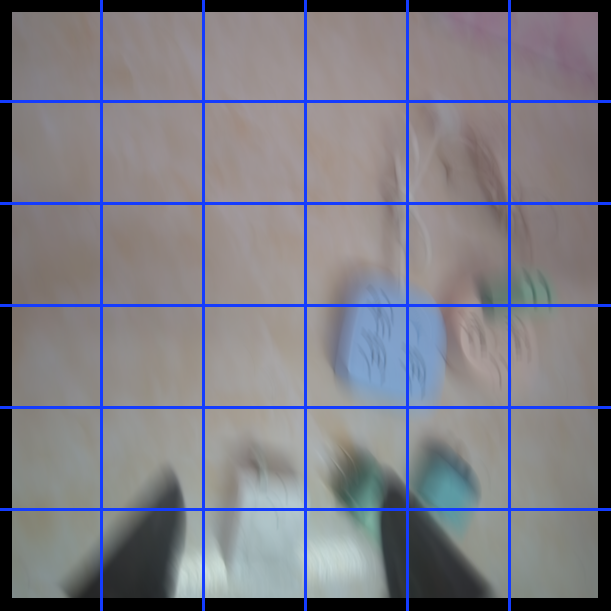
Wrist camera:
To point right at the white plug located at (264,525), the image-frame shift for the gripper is down.
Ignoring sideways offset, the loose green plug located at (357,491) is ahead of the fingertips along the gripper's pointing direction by 11.4cm.
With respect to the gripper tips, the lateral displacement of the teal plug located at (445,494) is 14.8cm right.
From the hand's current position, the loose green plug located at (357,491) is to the right.
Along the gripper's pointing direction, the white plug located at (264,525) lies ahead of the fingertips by 8.5cm.
